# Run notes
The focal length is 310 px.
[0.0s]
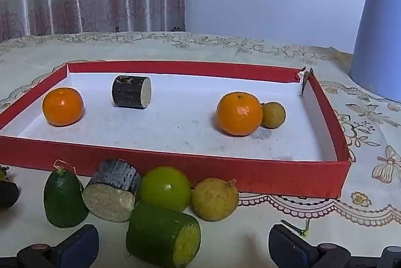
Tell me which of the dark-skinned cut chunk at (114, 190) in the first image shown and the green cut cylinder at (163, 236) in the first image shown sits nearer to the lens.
green cut cylinder
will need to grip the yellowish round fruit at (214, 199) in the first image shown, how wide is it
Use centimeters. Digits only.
3.1
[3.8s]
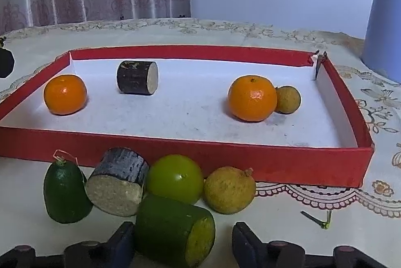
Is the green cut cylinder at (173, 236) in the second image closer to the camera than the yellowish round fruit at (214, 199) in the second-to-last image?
yep
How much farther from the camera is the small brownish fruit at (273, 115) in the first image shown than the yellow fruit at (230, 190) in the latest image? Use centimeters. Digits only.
11.0
